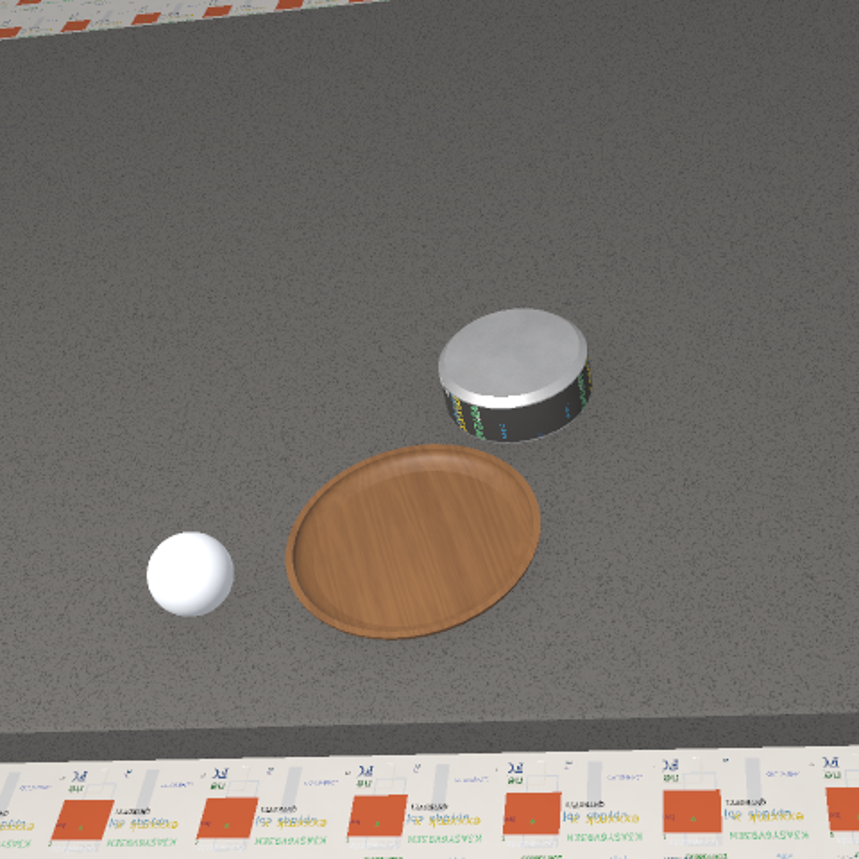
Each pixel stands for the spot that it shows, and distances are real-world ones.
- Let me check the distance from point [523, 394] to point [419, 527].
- approx. 3.6 in
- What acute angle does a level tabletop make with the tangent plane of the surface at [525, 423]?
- approx. 90°
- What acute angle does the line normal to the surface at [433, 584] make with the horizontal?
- approx. 90°
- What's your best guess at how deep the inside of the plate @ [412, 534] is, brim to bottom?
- approx. 0.3 in
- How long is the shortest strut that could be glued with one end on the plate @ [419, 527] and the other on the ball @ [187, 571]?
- approx. 1.0 in
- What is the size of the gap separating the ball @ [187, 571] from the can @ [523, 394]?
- approx. 5.9 in
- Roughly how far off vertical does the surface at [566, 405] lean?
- approx. 0°
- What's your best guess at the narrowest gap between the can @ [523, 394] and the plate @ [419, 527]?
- approx. 0.5 in
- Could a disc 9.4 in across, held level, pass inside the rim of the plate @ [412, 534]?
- no
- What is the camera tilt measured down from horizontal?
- approx. 42°
